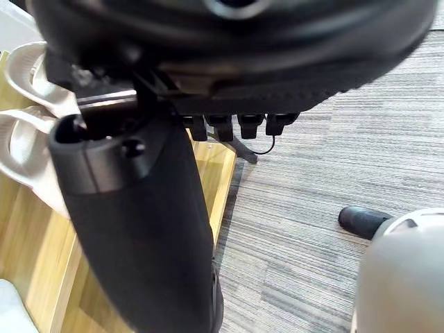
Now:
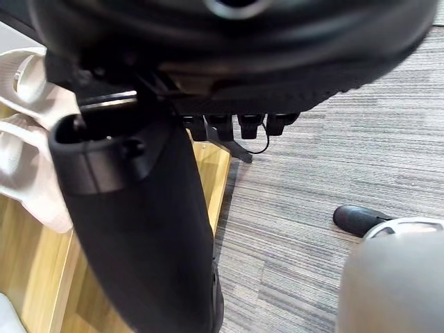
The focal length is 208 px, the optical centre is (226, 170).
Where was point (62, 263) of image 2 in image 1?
[69, 249]
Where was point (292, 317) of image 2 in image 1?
[295, 319]
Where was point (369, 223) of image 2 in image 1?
[375, 224]
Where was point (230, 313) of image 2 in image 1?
[232, 315]
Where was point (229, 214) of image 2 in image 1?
[233, 214]
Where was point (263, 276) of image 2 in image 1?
[266, 277]
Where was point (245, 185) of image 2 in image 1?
[249, 185]
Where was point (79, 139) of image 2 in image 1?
on the gripper
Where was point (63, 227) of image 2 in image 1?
hidden
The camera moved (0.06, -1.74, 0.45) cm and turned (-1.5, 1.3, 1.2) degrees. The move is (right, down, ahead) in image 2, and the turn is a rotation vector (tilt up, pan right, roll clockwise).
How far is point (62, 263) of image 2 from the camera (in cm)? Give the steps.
Match in image 1: (69, 249)
Lens distortion: small
With the camera's turn undone = (69, 249) rotated by (1.5, -1.3, -1.2) degrees = (65, 247)
Disparity in y = 247 - 263 = -16 px
Pixels from centre = 247 - 170 = 77 px
Depth = (focal length · move down - pixels from centre · move ahead) / disparity = (208 · (-1.74) - 77 · 0.45) / (-16) = (-361.92 - 34.65) / (-16) = -396.57 / (-16) = 24.8 cm
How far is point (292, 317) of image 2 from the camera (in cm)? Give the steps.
Match in image 1: (295, 319)
Lens distortion: small
With the camera's turn undone = (295, 319) rotated by (1.5, -1.3, -1.2) degrees = (292, 308)
Disparity in y = 308 - 317 = -9 px, too small to triangulate
Depth by eye ≈ 52.5 cm
